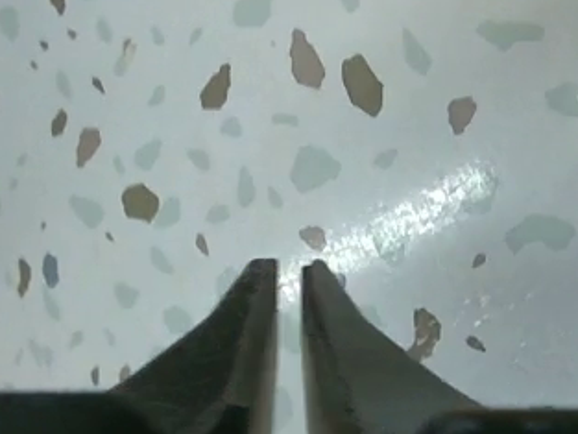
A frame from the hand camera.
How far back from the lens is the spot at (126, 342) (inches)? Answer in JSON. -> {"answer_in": 12.3}
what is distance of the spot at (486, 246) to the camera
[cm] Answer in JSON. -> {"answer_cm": 21.2}
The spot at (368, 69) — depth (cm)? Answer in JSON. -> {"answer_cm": 22.6}
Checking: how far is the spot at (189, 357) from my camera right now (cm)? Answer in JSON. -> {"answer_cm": 9.4}
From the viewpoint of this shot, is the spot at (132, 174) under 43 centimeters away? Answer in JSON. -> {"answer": true}
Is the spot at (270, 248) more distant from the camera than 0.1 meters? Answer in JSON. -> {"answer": true}
